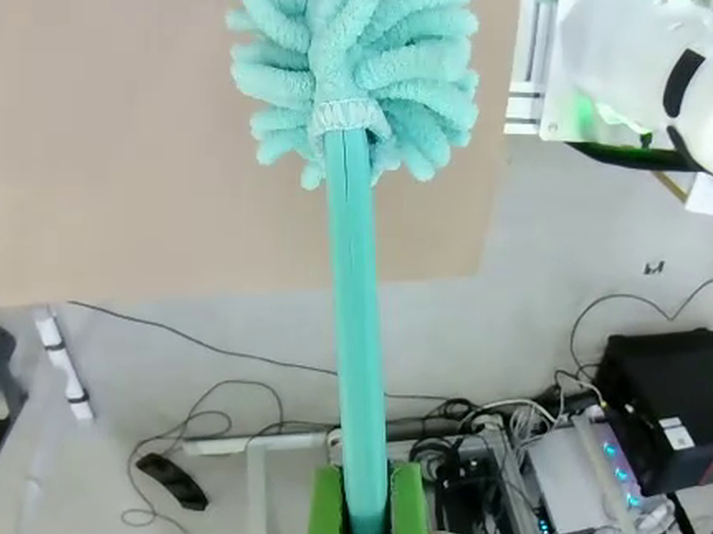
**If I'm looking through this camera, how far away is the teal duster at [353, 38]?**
11.9 cm

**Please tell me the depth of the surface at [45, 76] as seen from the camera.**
38.6 cm

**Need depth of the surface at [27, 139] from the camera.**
41.0 cm

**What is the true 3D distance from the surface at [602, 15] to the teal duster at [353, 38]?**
48.2 cm

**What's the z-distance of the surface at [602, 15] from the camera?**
49.7 cm

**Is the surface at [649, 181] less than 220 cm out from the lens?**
yes

